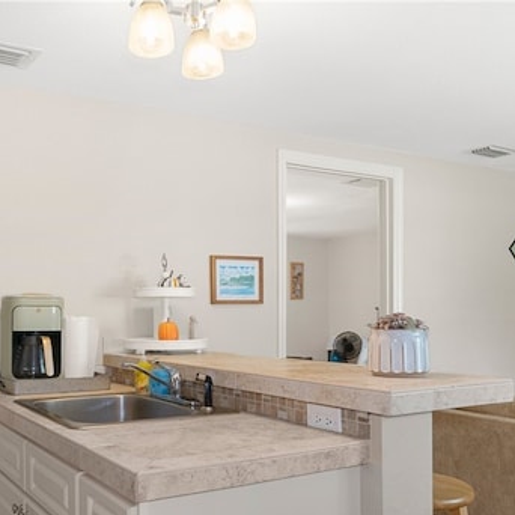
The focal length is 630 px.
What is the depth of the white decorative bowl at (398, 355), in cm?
179.1
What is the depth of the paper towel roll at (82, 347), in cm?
282.2
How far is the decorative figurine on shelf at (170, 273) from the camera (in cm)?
321.7
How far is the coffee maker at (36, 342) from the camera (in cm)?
272.5
